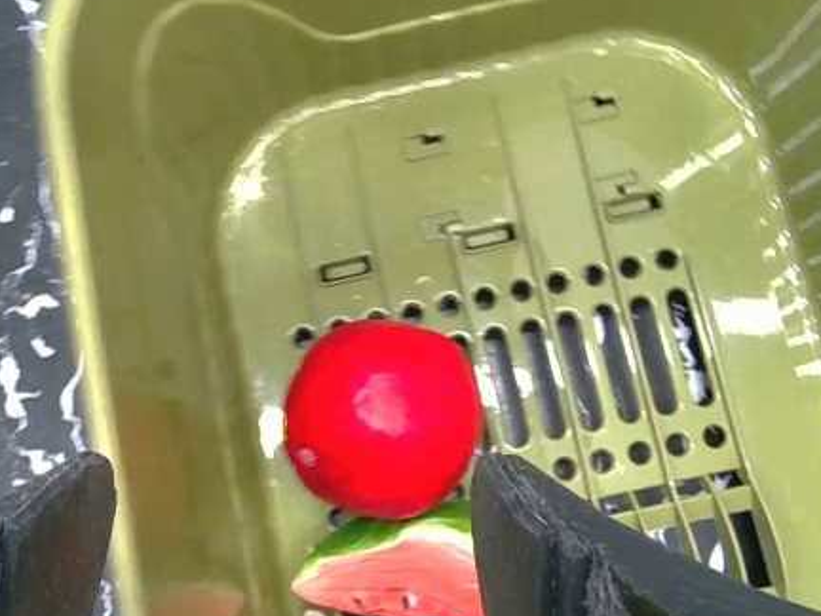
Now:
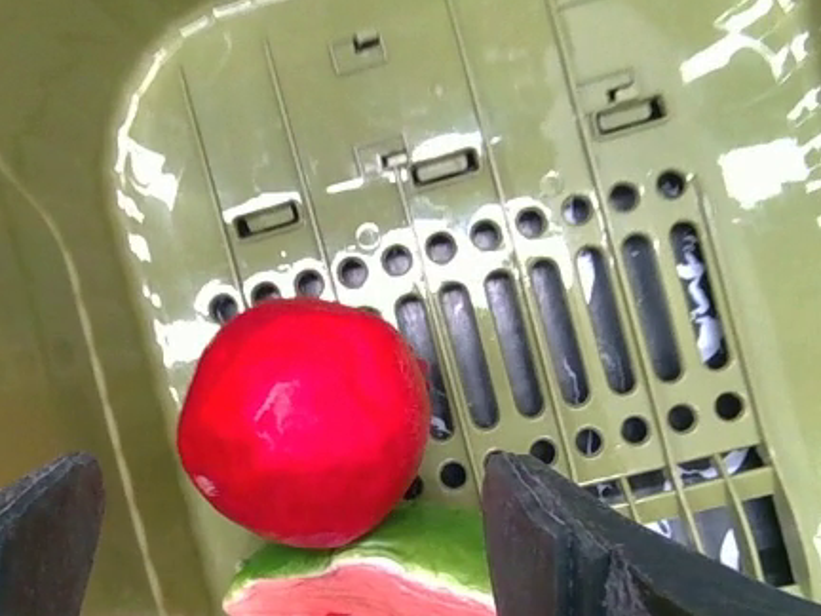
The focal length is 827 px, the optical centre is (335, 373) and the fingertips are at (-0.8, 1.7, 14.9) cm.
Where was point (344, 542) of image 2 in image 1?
[413, 515]
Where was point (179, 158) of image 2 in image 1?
[275, 217]
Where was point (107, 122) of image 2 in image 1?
[219, 187]
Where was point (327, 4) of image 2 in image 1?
[401, 108]
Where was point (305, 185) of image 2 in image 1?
[376, 244]
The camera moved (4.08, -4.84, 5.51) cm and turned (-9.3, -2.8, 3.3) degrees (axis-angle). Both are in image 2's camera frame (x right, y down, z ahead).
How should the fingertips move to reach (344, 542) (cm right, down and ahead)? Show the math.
Match in image 1: (413, 515)
Lens distortion: small
With the camera's turn undone = (413, 515) rotated by (9.3, 2.8, -3.3) degrees = (457, 374)
Disparity in y = 374 − 542 = -168 px
Pixels from centre = 374 − 373 = 1 px
Depth = (focal length × move down − pixels from centre × move ahead) ÷ disparity = (827 × (-4.84) − 1 × 5.51) ÷ (-168) = (-4002.68 − 5.51) ÷ (-168) = -4008.19 ÷ (-168) = 23.9 cm
Right of the camera = (x − centre x) × depth ÷ focal length = (344 − 335) × 23.9 ÷ 827 = 0.3 cm
Down from the camera = (y − centre y) × depth ÷ focal length = (542 − 373) × 23.9 ÷ 827 = 4.9 cm
From the fingertips = (right, down, depth) − fingertips = (0.3, 4.9, 23.9) − (-0.8, 1.7, 14.9) = (1.1, 3.2, 9.0) cm
Between the fingers? no
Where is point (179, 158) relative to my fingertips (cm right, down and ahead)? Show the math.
Match in image 1: (275, 217)
Lens distortion: small
With the camera's turn undone = (275, 217) rotated by (9.3, 2.8, -3.3) degrees = (301, 76)
Disparity in x = 301 − 179 = 122 px
Pixels from centre = 301 − 335 = -34 px
Depth = (focal length × move right − pixels from centre × move ahead) ÷ disparity = (827 × 4.08 − (-34) × 5.51) ÷ 122 = (3374.16 − (-187.34)) ÷ 122 = 3561.5 ÷ 122 = 29.2 cm
Right of the camera = (x − centre x) × depth ÷ focal length = (179 − 335) × 29.2 ÷ 827 = -5.5 cm
Down from the camera = (y − centre y) × depth ÷ focal length = (158 − 373) × 29.2 ÷ 827 = -7.6 cm
From the fingertips = (right, down, depth) − fingertips = (-5.5, -7.6, 29.2) − (-0.8, 1.7, 14.9) = (-4.7, -9.3, 14.3) cm
Between the fingers? no
